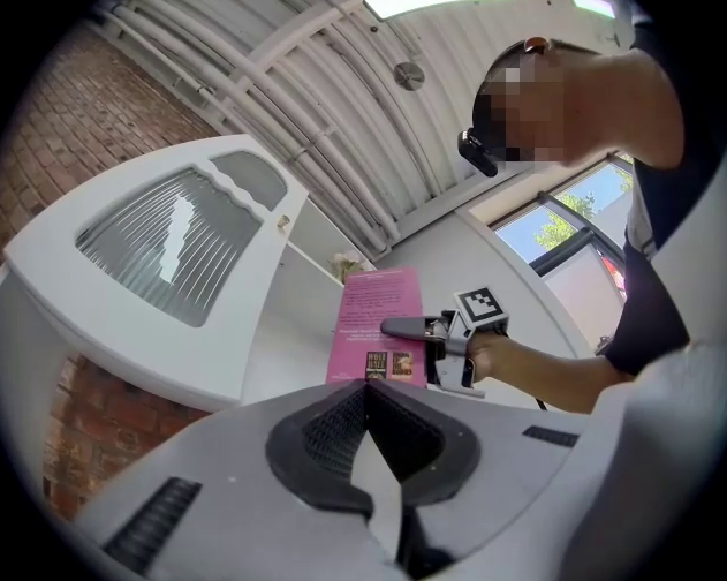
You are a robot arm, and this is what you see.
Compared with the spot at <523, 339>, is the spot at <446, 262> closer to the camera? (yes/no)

no

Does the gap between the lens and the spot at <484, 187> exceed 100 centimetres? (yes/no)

yes

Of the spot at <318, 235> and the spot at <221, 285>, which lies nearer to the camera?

the spot at <221, 285>

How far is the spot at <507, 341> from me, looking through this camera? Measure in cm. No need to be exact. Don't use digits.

twenty centimetres

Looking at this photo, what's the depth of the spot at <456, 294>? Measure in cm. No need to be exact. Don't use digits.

twenty-five centimetres

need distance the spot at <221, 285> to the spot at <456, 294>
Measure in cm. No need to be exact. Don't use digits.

thirty-three centimetres

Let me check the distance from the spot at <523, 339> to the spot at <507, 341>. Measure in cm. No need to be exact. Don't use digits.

ninety-three centimetres

